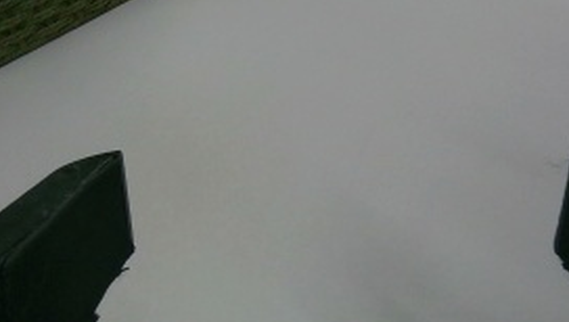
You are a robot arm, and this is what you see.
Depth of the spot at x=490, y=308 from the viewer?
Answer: Roughly 162 millimetres
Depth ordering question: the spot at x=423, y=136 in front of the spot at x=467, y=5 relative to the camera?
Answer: Yes
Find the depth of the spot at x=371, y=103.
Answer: Roughly 251 millimetres
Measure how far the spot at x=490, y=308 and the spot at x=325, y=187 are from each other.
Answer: Roughly 88 millimetres
